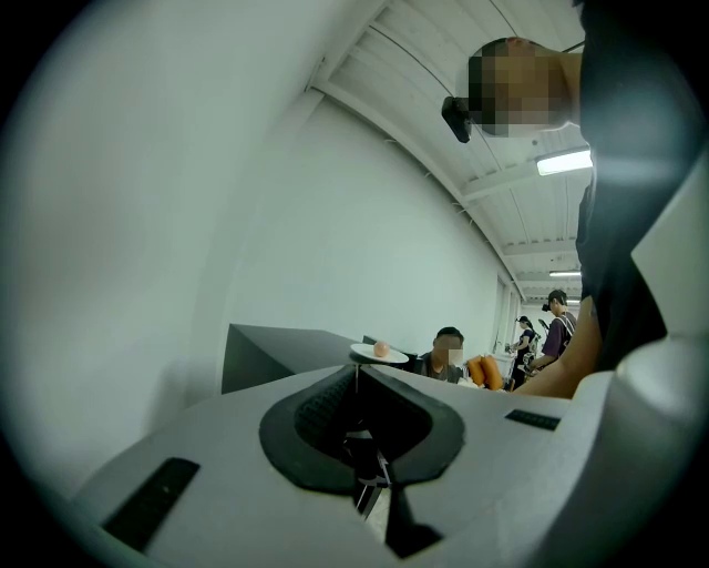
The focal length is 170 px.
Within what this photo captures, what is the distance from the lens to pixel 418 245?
57.11 inches

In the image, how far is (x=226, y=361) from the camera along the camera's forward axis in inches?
14.28

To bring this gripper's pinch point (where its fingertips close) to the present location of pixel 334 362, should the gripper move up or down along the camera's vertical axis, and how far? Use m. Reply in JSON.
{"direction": "down", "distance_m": 0.102}

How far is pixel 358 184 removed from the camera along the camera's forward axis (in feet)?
3.726

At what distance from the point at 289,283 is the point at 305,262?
0.498 ft

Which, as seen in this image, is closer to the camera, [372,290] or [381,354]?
[381,354]

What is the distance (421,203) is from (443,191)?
0.563 m

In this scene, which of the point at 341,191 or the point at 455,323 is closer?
the point at 341,191

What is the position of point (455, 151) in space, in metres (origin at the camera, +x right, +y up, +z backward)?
(1.049, 1.374, -1.316)

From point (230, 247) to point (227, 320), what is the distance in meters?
0.367

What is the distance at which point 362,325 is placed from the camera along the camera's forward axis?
1152mm

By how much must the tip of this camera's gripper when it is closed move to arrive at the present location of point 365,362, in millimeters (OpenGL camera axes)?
(14, -122, -241)

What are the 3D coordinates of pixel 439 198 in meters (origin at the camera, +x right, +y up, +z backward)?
(0.959, 0.973, -1.669)

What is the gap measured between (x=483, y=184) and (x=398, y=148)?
1.060 m

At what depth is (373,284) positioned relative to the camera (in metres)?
1.198

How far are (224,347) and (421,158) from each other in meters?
2.154

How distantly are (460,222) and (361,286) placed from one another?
172.7 cm

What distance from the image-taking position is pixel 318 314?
99.0 centimetres

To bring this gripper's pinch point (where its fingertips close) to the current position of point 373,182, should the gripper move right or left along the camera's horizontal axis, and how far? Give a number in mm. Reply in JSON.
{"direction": "right", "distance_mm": 142}

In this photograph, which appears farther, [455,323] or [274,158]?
[455,323]

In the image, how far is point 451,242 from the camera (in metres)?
1.757

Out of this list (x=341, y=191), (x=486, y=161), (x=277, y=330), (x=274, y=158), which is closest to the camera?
(x=277, y=330)

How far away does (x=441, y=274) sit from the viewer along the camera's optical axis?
5.366ft

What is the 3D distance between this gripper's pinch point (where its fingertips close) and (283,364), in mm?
191

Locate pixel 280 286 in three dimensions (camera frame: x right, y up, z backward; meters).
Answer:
(-0.408, -0.019, -0.877)

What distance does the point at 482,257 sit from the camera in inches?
88.93

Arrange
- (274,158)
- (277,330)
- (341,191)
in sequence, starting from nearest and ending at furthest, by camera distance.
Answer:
(277,330) → (274,158) → (341,191)
